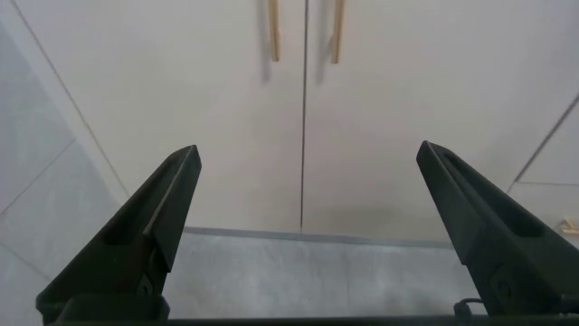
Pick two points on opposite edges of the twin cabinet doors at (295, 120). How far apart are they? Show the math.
Real size ≈ 75.9 cm
Endpoints: (84, 120), (557, 120)
Size in the image = 557 - 84 = 473 px
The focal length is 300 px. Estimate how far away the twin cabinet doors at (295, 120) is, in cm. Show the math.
Distance = focal length · real size / size in the image = 300 · 75.9 / 473 = 48.1 cm
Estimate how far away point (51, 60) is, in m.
0.429
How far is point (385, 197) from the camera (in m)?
0.585
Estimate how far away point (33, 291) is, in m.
0.468
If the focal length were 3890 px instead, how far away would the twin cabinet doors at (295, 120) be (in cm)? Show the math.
Distance = focal length · real size / size in the image = 3890 · 75.9 / 473 = 624.2 cm
